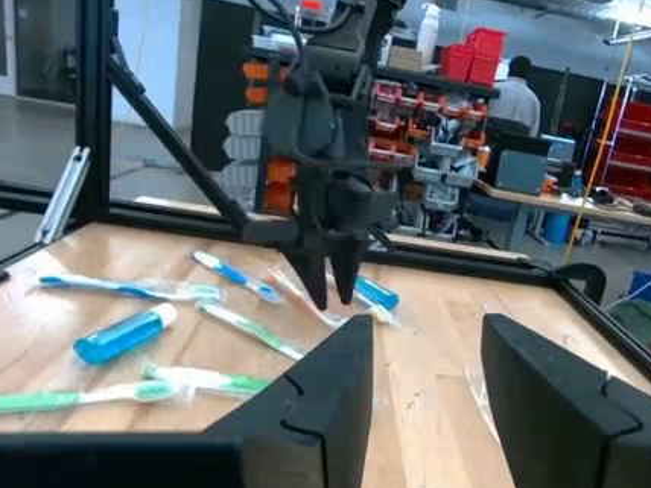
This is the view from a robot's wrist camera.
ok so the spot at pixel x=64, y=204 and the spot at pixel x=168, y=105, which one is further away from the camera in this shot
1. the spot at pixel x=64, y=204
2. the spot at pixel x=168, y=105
2
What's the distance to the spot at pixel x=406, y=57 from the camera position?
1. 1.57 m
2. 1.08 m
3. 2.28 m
3
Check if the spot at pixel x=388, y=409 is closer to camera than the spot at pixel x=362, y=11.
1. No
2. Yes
2
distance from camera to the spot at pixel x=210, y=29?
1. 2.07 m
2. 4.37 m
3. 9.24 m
2
